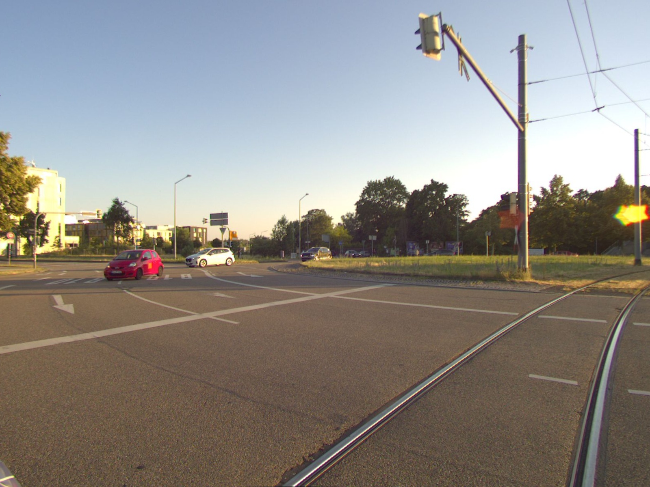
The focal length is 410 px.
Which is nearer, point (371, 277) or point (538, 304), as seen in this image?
point (538, 304)

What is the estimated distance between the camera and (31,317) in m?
7.91

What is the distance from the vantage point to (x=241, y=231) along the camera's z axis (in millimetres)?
64747

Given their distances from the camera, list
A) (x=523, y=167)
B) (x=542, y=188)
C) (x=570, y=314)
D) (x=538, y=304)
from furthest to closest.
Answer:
(x=542, y=188)
(x=523, y=167)
(x=538, y=304)
(x=570, y=314)

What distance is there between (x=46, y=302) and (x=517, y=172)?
616 inches

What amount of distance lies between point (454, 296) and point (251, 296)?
5.43 meters

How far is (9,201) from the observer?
27373mm

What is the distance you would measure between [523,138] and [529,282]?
16.7 feet

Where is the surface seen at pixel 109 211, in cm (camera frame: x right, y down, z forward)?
(-3984, -575, 7210)

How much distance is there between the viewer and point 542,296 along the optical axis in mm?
10659

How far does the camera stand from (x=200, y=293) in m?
12.1

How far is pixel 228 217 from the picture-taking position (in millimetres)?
39089

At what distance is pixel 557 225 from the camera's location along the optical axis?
215 ft

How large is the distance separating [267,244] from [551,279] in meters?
60.0

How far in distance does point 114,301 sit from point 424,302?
796 centimetres

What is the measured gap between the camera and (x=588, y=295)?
10731 millimetres

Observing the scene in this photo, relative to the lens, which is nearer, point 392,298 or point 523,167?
point 392,298

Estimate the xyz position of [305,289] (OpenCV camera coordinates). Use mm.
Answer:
(-659, 1452, 13002)

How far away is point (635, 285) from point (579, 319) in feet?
23.7

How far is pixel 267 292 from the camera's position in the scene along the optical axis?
12195 millimetres

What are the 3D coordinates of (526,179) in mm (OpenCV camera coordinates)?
(7161, -2238, 15066)

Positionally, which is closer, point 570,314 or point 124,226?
point 570,314

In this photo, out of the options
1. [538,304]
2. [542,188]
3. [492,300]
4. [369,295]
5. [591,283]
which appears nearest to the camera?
[538,304]
